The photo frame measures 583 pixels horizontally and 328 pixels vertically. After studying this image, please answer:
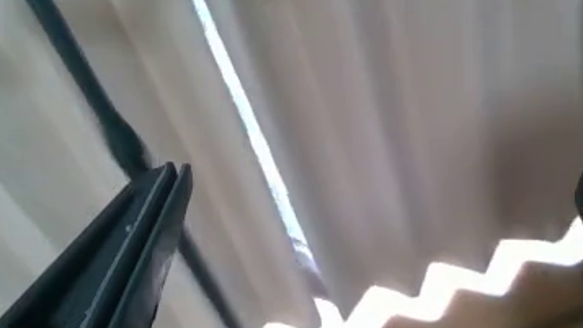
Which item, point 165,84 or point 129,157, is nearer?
point 129,157

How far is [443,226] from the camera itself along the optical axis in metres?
0.991

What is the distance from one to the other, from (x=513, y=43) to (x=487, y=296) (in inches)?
23.72

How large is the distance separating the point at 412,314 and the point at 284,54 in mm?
706

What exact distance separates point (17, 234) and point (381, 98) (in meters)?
0.585

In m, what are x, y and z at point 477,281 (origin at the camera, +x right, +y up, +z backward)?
(0.404, -0.255, -1.108)

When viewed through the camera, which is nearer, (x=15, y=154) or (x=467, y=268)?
(x=15, y=154)

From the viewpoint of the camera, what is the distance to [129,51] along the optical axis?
70.5cm

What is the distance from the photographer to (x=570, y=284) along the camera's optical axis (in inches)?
43.28

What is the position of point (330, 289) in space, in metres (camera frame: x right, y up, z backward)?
(0.080, -0.253, -1.054)

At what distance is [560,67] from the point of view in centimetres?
82.3

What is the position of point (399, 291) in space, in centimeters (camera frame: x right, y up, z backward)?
(22.7, -26.8, -108.9)

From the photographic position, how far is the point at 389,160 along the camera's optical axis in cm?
89.0

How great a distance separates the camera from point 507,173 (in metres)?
0.933

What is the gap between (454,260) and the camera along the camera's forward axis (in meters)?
1.055

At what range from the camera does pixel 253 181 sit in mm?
862

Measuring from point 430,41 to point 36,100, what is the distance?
530mm

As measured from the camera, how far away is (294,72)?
75.8 cm

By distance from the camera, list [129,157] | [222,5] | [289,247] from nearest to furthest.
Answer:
[129,157]
[222,5]
[289,247]

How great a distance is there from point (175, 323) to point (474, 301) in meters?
0.639

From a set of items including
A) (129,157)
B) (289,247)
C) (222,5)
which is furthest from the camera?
(289,247)

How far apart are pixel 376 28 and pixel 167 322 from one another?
0.672 meters

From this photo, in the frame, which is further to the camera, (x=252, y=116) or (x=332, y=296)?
(x=332, y=296)
